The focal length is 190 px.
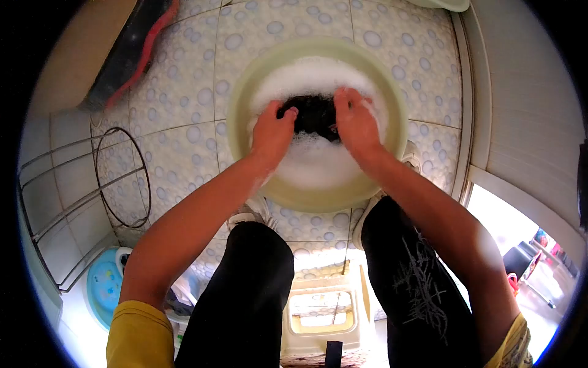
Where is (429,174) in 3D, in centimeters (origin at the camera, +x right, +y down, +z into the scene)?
(31.7, -3.4, 40.5)

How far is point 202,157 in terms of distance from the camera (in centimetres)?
38.4

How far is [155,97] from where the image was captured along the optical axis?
1.046 ft

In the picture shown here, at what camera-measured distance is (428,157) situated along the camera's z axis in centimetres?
38.7

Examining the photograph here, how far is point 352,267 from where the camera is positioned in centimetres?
45.2

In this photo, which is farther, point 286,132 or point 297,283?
point 297,283

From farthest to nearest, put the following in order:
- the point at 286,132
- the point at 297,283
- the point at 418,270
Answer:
the point at 297,283 > the point at 286,132 > the point at 418,270

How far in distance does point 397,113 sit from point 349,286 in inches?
15.35

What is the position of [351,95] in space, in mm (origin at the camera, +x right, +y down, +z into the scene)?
(74, -149, 273)

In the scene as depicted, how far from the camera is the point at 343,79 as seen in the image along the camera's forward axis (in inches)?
11.07

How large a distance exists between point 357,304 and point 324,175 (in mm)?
305

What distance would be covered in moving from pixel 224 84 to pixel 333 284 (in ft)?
1.719

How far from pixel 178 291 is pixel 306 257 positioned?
39.1cm

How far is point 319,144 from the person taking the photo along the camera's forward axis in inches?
13.19

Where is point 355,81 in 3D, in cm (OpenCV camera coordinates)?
(8.8, -18.6, 28.2)

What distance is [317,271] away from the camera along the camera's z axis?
49.9 centimetres

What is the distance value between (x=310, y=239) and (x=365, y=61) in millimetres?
405

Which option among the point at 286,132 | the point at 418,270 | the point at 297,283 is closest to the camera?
the point at 418,270

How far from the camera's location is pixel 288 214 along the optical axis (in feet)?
1.420

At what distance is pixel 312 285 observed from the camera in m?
0.420

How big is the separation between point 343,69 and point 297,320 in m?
0.746
